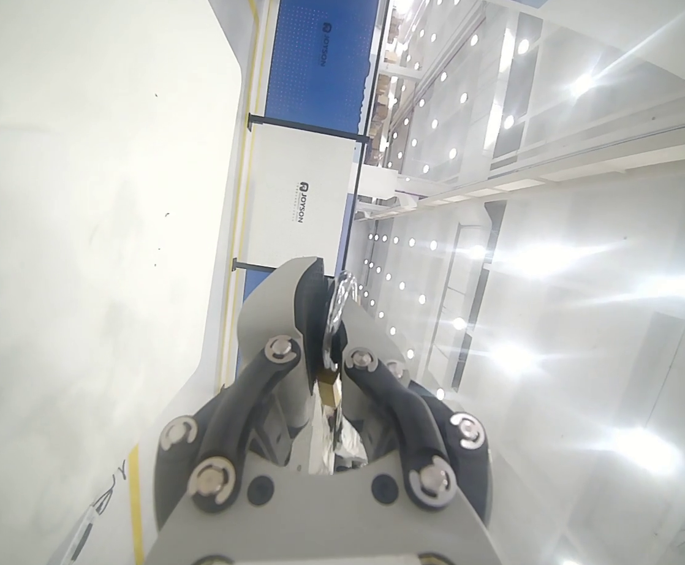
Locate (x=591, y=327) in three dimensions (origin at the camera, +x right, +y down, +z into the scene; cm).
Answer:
(314.9, 56.8, 364.6)

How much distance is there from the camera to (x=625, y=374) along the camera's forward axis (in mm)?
3317

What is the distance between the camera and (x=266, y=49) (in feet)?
8.515

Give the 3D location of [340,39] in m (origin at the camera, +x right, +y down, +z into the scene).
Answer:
(-0.013, -2.207, 2.614)

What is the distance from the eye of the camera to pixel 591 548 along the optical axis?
3.182 meters

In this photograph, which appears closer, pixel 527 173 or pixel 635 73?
pixel 635 73

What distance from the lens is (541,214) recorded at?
14.349 ft

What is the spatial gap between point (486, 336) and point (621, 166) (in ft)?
9.584

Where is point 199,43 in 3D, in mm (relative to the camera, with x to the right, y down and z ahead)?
(-178, -297, 347)

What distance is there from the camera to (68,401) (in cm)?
23.8

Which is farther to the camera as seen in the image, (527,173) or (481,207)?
(481,207)

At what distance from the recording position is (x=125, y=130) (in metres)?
0.253

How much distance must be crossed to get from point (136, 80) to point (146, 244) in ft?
0.542

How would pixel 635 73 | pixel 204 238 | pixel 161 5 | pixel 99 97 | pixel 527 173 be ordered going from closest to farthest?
pixel 99 97 < pixel 161 5 < pixel 204 238 < pixel 635 73 < pixel 527 173

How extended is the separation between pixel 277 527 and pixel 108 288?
1.026 feet

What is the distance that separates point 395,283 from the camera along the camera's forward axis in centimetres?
723.0

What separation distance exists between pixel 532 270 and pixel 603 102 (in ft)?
7.380

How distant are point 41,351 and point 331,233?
283.2cm

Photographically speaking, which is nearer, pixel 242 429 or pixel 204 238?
pixel 242 429

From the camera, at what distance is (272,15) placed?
2531 millimetres

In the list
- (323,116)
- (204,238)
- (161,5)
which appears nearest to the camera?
(161,5)

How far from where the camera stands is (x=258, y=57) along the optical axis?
8.562ft

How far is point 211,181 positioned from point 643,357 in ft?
15.430
